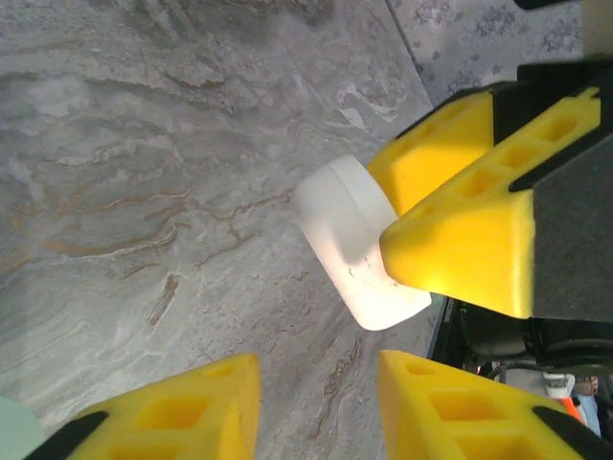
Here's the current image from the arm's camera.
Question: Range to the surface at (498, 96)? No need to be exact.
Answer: ~13 cm

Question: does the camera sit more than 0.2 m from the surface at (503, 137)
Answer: Nope

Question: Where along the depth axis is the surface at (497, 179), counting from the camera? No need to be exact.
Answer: ~9 cm

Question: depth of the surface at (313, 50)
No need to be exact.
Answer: ~31 cm

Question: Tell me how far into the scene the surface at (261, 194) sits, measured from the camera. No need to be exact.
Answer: ~22 cm

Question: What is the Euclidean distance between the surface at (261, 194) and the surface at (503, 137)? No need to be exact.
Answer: ~13 cm

